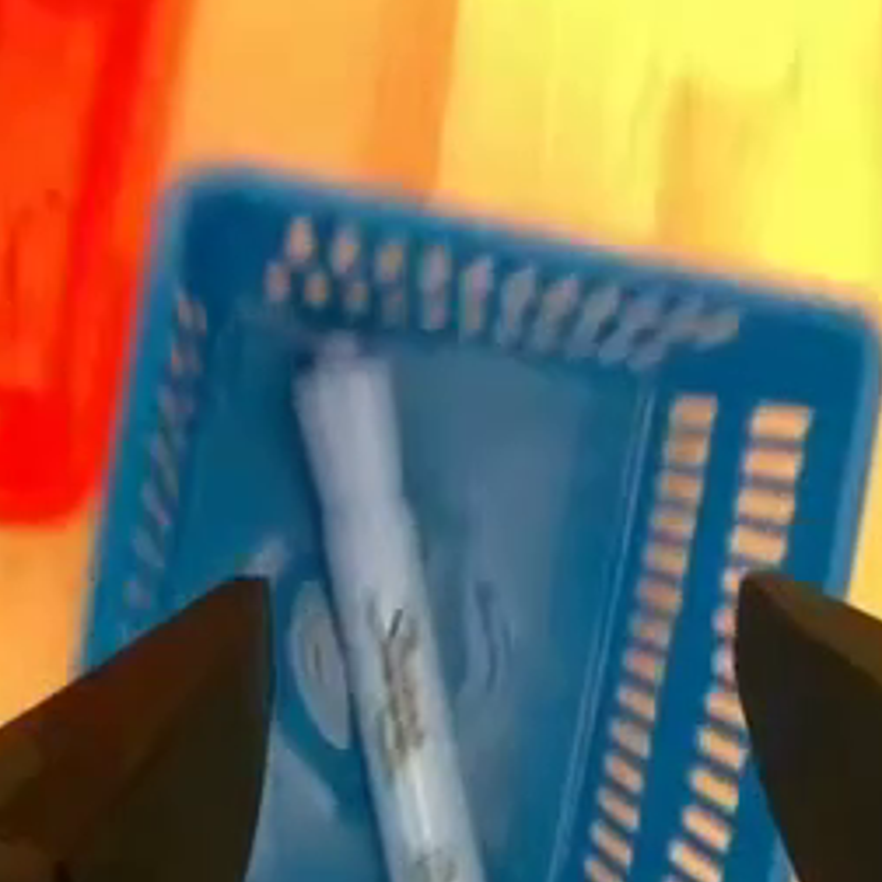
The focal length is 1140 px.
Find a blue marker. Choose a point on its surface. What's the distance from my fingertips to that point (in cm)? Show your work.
Where the fingertips would meet: at (516, 634), depth ≈ 11.0 cm
Blue marker: at (386, 666), depth ≈ 20.6 cm
Ahead = object depth − fingertip depth = 20.6 − 11.0 = 9.6 cm
Right of the fingertips ≈ -1.5 cm
Down from the fingertips ≈ 2.3 cm
Distance = √(ahead² + right² + down²) = √(9.6² + (-1.5)² + 2.3²) = 10.0 cm
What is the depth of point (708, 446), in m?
0.207
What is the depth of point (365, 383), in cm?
20.3
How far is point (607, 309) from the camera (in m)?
0.185
